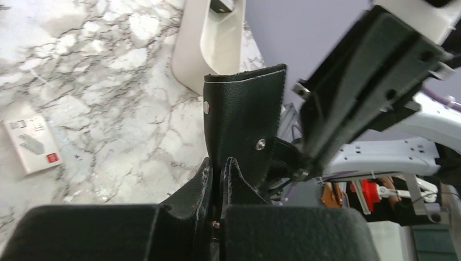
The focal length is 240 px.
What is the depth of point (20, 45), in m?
0.24
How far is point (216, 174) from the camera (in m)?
0.12
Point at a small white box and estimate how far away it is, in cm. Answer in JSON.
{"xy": [27, 129], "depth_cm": 22.2}
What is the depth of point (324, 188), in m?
0.86
